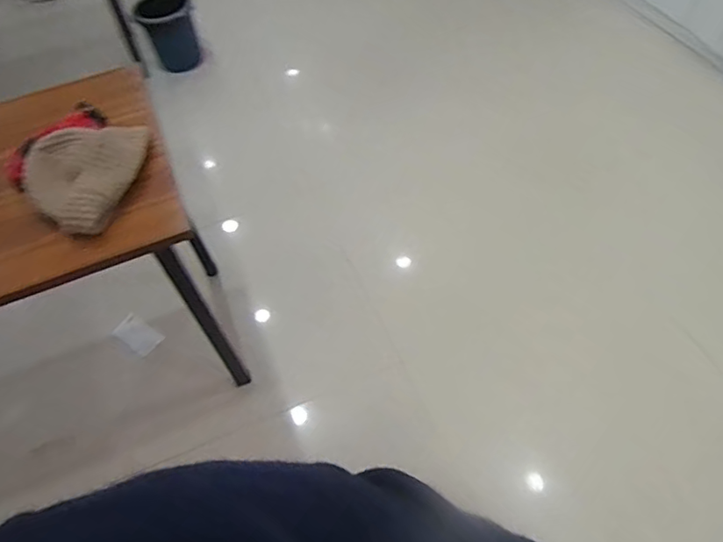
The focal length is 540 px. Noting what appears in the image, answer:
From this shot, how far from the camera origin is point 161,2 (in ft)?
7.213

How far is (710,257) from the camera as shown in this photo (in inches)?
57.25

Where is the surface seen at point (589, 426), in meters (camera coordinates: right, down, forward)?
(0.642, 0.439, 1.518)

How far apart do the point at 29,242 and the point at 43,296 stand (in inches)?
29.19

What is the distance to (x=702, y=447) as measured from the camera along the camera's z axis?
4.376 feet

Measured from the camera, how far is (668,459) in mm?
1368

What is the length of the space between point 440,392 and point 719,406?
743mm

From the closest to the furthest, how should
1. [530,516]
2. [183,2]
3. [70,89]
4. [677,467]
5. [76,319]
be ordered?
1. [70,89]
2. [677,467]
3. [530,516]
4. [76,319]
5. [183,2]

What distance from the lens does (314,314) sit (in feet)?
6.045

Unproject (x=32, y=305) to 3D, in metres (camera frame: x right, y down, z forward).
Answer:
(-0.983, 0.103, 1.616)

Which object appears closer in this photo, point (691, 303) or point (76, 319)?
point (691, 303)

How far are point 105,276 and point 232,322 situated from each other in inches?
15.99

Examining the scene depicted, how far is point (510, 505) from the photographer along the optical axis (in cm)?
154.0

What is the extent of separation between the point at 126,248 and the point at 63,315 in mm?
869

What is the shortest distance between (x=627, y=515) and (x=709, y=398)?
1.191 ft

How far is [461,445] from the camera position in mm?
1676

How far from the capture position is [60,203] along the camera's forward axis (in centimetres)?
97.6

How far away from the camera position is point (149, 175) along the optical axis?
41.11 inches

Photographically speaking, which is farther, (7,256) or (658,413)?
(658,413)

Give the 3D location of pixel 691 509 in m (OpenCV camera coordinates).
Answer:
(0.796, 0.576, 1.296)

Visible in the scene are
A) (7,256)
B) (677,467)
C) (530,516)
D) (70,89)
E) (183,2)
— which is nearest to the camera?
(7,256)

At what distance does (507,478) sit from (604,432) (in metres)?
0.309

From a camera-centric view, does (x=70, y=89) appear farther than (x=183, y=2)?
No
